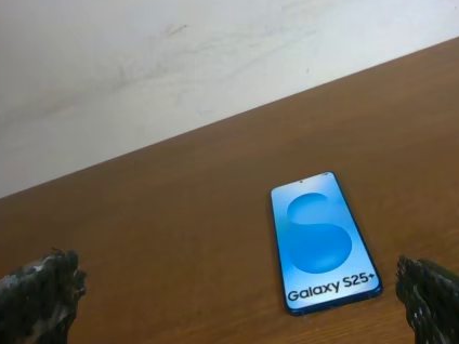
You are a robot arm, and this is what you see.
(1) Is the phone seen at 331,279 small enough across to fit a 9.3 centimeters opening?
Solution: Yep
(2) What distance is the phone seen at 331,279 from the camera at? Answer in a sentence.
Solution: In camera coordinates, the phone seen at 331,279 has a depth of 28.1 centimeters.
